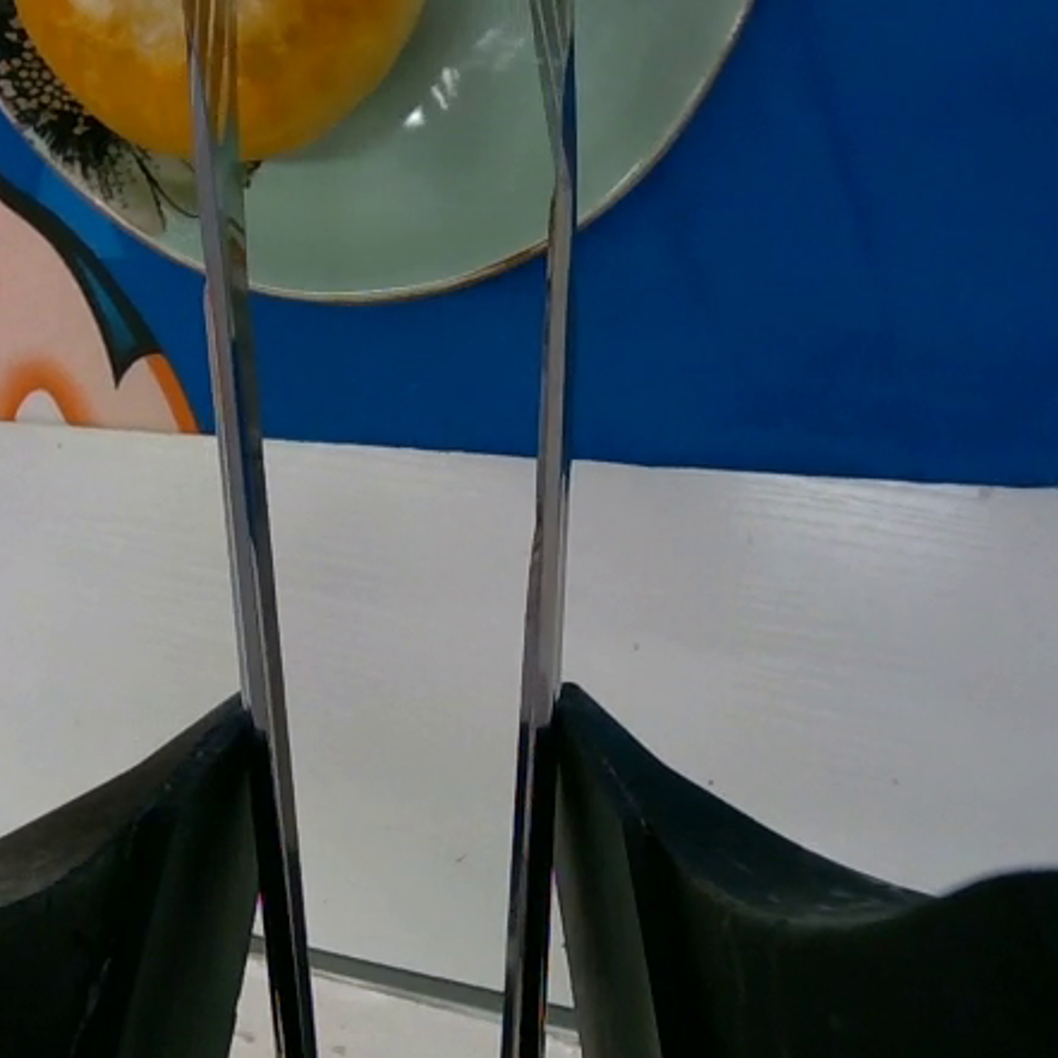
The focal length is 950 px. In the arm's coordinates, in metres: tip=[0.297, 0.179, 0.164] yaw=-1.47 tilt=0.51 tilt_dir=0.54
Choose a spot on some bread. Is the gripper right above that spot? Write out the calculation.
Bread: pixel (312, 58)
Spot straight below the gripper: (529, 468)
Error right in the picture ≈ -0.039 m
Error up in the picture ≈ 0.097 m
Picture right, in the arm's axes = (cos(yaw), sin(yaw)) = (cos(-1.47), sin(-1.47)) = (0.101, -0.995)
Picture up, in the arm's axes = (-sin(yaw), cos(yaw)) = (0.995, 0.101)
Move = error right · picture right + error up · picture up = -0.039 · (0.101, -0.995) + 0.097 · (0.995, 0.101) = (0.093, 0.049) m
Target = tip + move = (0.297, 0.179) + (0.093, 0.049) = (0.390, 0.228) m
Distance to move = √(0.093² + 0.049²) = 0.105 m
Lined up (within 0.02 m)? 0.105 ≥ 0.02, so no
